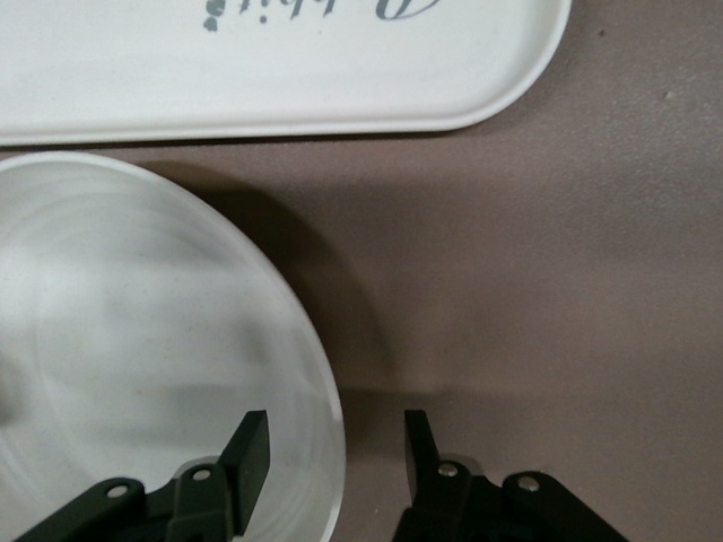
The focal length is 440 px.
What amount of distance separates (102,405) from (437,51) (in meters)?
0.198

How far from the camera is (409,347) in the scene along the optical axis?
16.0cm

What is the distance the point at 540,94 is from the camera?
0.437ft

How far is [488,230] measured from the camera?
146 mm

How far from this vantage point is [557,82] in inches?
5.19

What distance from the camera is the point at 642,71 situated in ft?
0.415

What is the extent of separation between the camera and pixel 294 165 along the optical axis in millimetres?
155

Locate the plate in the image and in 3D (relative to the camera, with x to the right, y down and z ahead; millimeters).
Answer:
(137, 340), at (-96, 28, 183)

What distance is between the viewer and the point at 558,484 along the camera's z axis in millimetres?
106

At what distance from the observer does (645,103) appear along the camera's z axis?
0.128 metres

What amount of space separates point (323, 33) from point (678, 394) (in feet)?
0.546

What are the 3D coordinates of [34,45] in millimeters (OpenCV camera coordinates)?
(-127, -87, 167)

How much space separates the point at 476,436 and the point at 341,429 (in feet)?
0.168

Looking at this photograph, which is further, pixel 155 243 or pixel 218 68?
pixel 155 243

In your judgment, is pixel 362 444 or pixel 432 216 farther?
pixel 362 444

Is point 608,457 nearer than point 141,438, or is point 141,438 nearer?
point 608,457

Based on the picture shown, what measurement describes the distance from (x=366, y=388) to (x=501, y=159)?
0.314 ft

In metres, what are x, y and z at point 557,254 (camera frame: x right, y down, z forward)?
(0.063, -0.006, 0.143)
